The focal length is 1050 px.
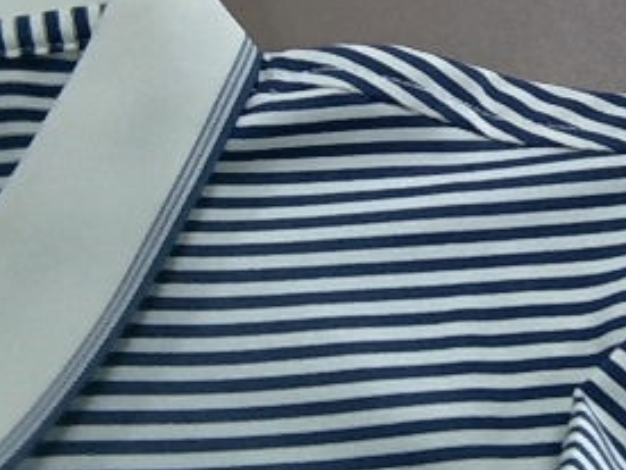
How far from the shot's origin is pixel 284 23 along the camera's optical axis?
27.1 centimetres

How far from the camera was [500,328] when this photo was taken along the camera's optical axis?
233 millimetres

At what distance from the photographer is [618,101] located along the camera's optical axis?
0.807ft

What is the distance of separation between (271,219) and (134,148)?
0.035 meters

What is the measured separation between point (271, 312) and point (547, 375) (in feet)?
0.207

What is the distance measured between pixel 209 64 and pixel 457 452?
4.20 inches

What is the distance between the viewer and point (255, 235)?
246mm

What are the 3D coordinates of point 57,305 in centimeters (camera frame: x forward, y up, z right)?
(23.6, -1.5, -5.4)

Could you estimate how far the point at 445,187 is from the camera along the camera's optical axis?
0.802 feet

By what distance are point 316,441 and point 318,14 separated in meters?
0.110

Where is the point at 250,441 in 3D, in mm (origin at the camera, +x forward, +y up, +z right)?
(229, -44, -13)

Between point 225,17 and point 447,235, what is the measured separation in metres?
0.077

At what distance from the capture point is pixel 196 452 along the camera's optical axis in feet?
0.750

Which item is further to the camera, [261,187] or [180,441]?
[261,187]

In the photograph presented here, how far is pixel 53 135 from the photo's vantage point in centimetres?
25.1

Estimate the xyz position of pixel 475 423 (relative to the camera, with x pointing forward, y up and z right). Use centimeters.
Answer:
(22.3, -4.0, 3.5)

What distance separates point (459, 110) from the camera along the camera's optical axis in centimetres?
24.9

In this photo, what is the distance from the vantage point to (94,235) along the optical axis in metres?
0.241

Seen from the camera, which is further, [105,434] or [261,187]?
[261,187]

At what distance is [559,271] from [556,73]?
0.054 metres
